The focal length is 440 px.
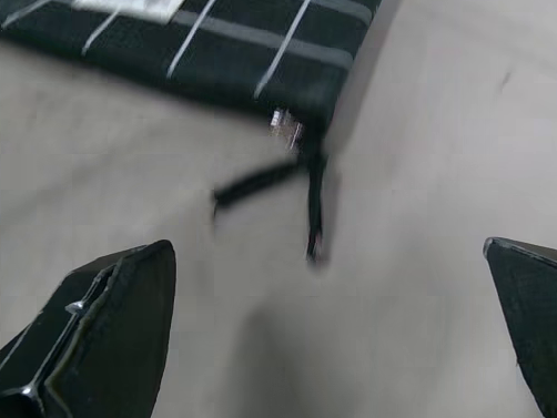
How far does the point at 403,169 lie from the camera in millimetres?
153

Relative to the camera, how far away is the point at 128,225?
0.140m

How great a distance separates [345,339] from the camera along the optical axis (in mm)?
118

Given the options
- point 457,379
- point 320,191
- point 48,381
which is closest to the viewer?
point 48,381

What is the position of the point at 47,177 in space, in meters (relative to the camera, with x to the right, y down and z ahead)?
(-0.082, -0.011, 0.154)

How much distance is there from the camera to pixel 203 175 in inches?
5.98

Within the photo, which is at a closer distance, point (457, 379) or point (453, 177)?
point (457, 379)

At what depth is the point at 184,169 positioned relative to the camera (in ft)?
0.505

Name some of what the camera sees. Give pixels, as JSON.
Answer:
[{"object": "cord", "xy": [314, 187]}]

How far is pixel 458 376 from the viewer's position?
0.359 ft

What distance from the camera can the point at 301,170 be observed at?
15.2 centimetres

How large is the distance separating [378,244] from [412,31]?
0.382 feet

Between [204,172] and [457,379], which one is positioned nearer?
[457,379]

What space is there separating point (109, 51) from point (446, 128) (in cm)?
13.4

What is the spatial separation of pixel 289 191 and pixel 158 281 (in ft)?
0.226

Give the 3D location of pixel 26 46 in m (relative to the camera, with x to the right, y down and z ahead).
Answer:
(-0.110, -0.071, 0.189)

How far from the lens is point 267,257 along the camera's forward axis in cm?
13.4

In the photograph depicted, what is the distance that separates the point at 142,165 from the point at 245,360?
3.13 inches
